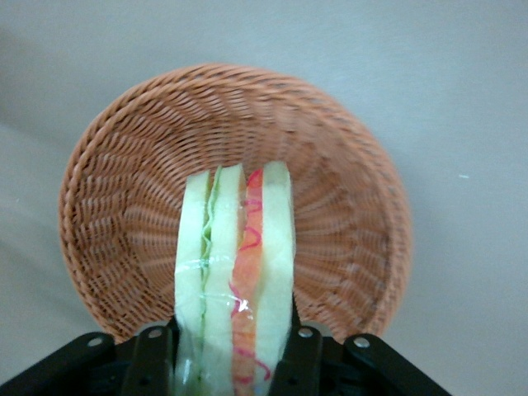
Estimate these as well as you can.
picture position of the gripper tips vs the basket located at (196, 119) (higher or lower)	Lower.
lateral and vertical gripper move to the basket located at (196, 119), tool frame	Left by 5 centimeters / up by 10 centimeters.
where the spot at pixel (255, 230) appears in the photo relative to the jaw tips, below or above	Above.
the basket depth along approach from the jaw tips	13 centimeters.
